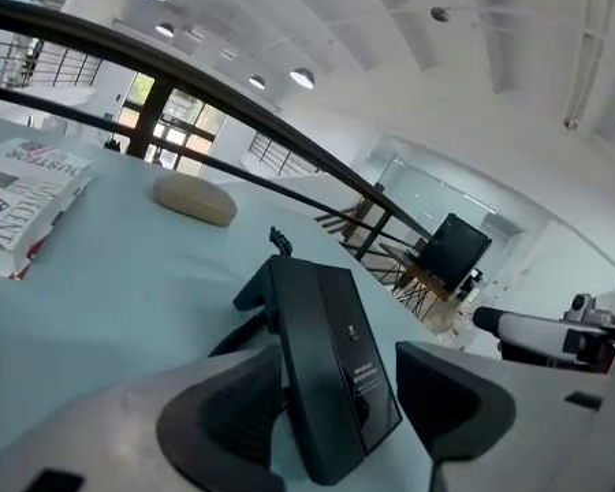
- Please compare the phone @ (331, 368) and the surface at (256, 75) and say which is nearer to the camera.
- The phone @ (331, 368)
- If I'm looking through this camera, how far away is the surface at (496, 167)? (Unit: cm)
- 202.0 cm
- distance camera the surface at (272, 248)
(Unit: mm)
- 456 mm
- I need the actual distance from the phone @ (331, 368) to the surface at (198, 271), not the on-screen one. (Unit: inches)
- 8.5 in
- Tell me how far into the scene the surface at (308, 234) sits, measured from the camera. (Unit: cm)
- 66.3 cm
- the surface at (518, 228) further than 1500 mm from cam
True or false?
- True
